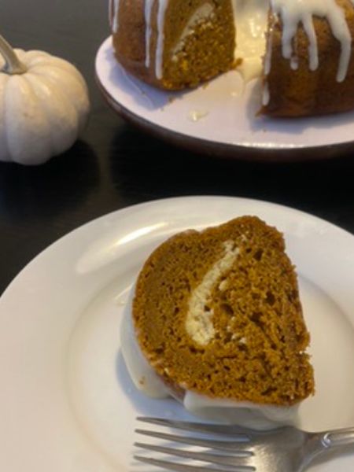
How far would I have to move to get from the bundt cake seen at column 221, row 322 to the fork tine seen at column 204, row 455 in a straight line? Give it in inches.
2.4
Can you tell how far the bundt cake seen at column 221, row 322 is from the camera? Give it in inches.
16.9
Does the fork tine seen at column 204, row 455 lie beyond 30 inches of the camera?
no
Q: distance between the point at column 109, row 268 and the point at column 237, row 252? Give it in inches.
2.4
